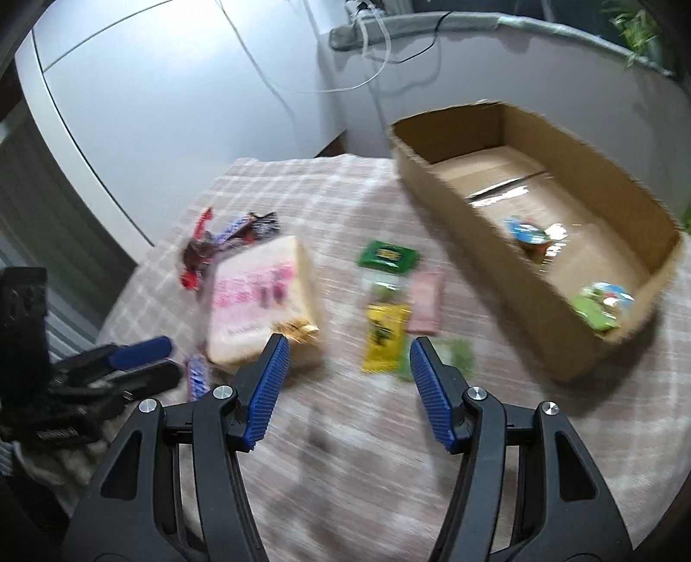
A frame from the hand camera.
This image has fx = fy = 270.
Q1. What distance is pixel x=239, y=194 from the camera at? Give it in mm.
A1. 350 mm, roughly.

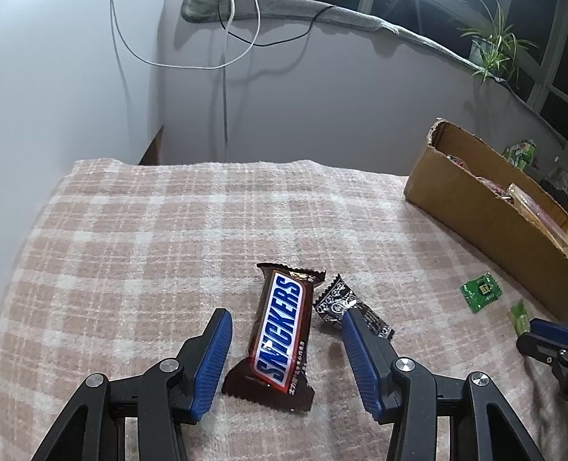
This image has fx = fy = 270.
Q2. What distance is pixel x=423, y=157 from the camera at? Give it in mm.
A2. 205 mm, roughly.

